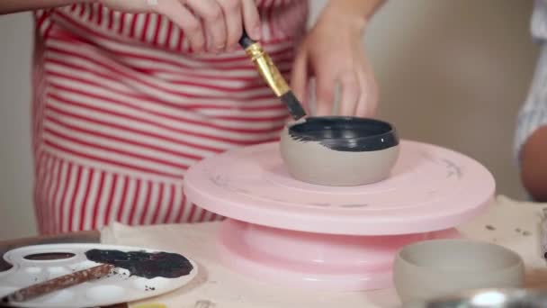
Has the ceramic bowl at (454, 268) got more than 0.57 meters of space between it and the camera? Yes
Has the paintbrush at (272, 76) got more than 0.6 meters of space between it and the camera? Yes
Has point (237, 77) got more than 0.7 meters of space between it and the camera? Yes
